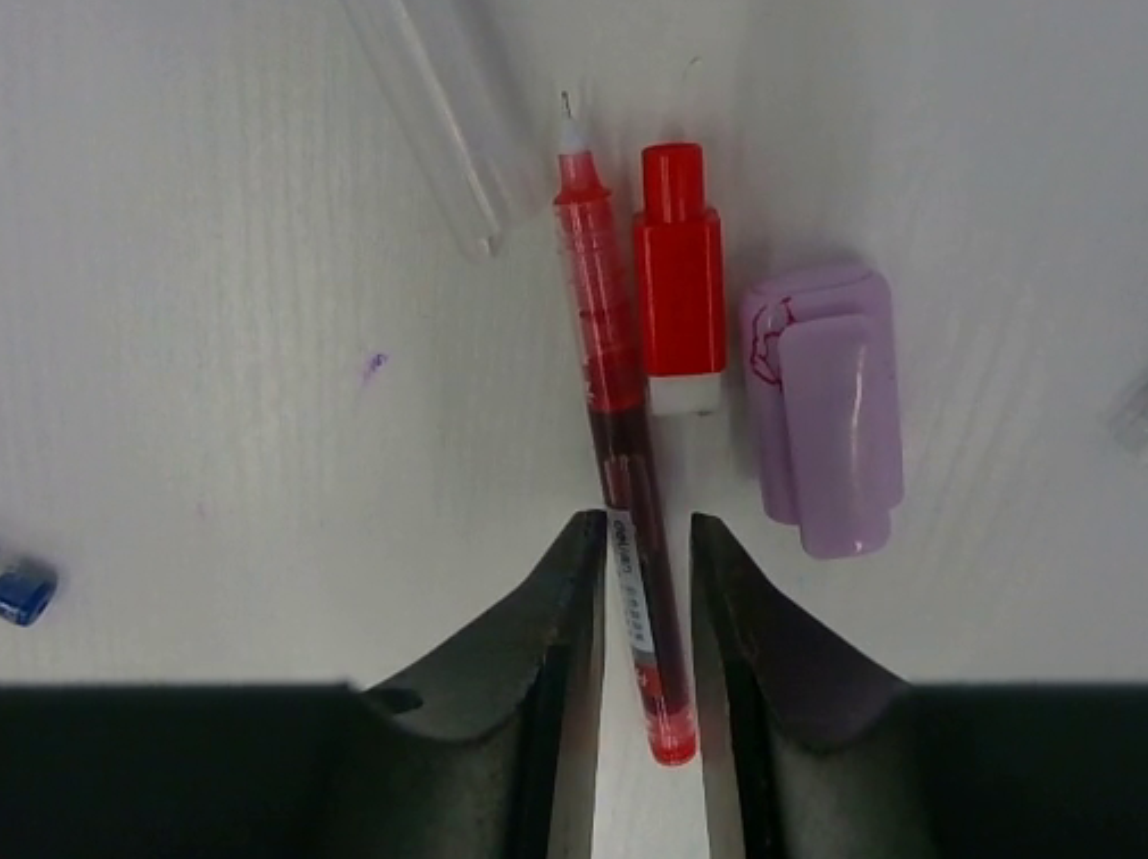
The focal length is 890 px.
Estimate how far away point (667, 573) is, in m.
0.156
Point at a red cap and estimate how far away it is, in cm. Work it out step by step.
Position in the image: (676, 232)
Edge pixels: (671, 143), (686, 377)
Apparent size = √((686 - 671)² + (377 - 143)²) = 234 px
Physical size ≈ 3.4 cm
Distance from the camera = focal length · physical size / apparent size = 890 · 3.4 / 234 = 12.9 cm
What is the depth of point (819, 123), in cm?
13.3
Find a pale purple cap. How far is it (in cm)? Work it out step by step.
Position in the image: (817, 339)
Edge pixels: (812, 269), (832, 557)
Apparent size = √((832 - 812)² + (557 - 269)²) = 289 px
Physical size ≈ 4.6 cm
Distance from the camera = focal length · physical size / apparent size = 890 · 4.6 / 289 = 14.2 cm
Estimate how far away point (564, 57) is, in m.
0.128
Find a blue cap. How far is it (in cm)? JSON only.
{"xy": [19, 596], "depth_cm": 15.9}
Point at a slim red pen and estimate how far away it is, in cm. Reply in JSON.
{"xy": [614, 380], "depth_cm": 14.0}
